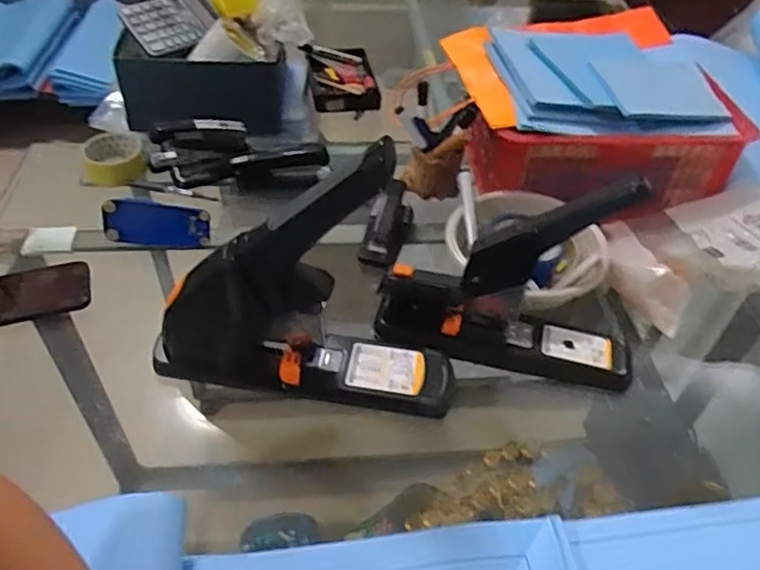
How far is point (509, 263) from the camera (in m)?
0.622
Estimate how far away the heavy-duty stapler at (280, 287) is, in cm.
59.7
